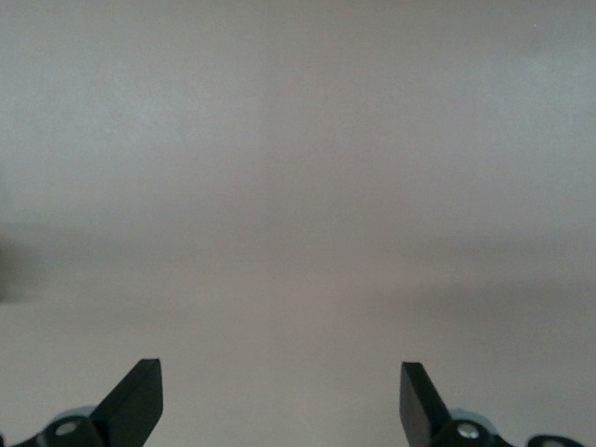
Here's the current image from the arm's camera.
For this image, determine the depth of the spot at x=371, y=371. 60.2 centimeters
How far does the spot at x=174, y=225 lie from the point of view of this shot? 57.8 centimeters
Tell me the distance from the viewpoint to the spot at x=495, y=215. 55.6 centimeters
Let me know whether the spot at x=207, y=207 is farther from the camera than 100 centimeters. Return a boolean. false
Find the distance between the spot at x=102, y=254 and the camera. 59.0 centimeters
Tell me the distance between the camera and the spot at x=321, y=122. 54.6 centimeters
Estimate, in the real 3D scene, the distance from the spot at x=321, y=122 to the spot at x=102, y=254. 36.3 centimeters
